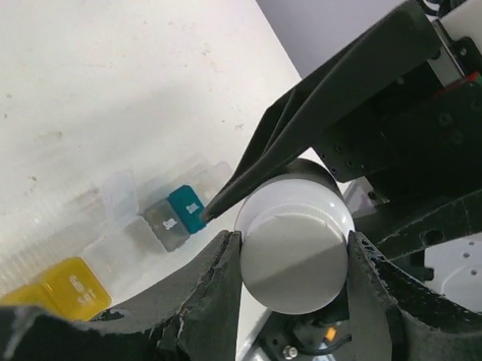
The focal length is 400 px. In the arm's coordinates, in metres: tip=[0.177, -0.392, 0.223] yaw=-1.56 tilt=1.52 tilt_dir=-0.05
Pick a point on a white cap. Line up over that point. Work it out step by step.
White cap: at (293, 223)
Going straight down, the gripper lands at: (296, 239)
Gap right in the image ≈ -0.012 m
Gap up in the image ≈ -0.002 m
Image right, in the arm's axes = (cos(yaw), sin(yaw)) = (cos(-1.56), sin(-1.56)) = (0.011, -1.000)
Image up, in the arm's axes = (-sin(yaw), cos(yaw)) = (1.000, 0.011)
Move = gap right * image right + gap up * image up = -0.012 * (0.011, -1.000) + (-0.002) * (1.000, 0.011) = (-0.002, 0.012) m
Target = tip + move = (0.177, -0.392) + (-0.002, 0.012) = (0.175, -0.380) m
Distance to move = sqrt((-0.002)^2 + 0.012^2) = 0.012 m
Lined up before the move (within 0.02 m)? 0.012 < 0.02, so yes
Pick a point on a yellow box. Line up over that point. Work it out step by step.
Yellow box: at (74, 289)
Going straight down, the gripper lands at: (296, 239)
Gap right in the image ≈ -0.010 m
Gap up in the image ≈ 0.020 m (measured in the arm's xy plane; from this camera angle, the point appears below the landing spot)
Image right, in the arm's axes = (cos(yaw), sin(yaw)) = (cos(-1.56), sin(-1.56)) = (0.011, -1.000)
Image up, in the arm's axes = (-sin(yaw), cos(yaw)) = (1.000, 0.011)
Move = gap right * image right + gap up * image up = -0.010 * (0.011, -1.000) + 0.020 * (1.000, 0.011) = (0.020, 0.010) m
Target = tip + move = (0.177, -0.392) + (0.020, 0.010) = (0.197, -0.382) m
Distance to move = sqrt(0.020^2 + 0.010^2) = 0.022 m
Lined up before the move (within 0.02 m)? 0.022 >= 0.02, so no
